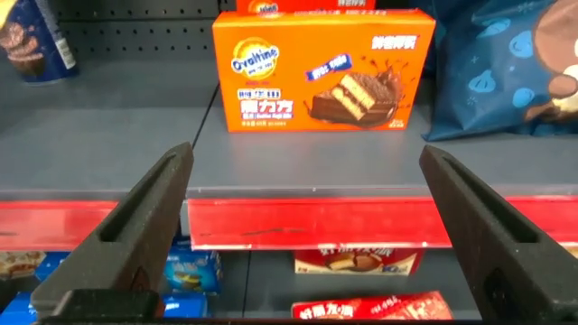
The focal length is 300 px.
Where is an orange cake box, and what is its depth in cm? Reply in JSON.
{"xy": [320, 68], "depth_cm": 25.4}
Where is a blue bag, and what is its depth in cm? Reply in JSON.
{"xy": [508, 52], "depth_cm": 23.9}
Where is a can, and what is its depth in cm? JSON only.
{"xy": [32, 41], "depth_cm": 35.4}
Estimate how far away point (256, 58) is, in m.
0.25
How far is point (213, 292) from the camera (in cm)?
58.7
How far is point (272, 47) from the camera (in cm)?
24.6
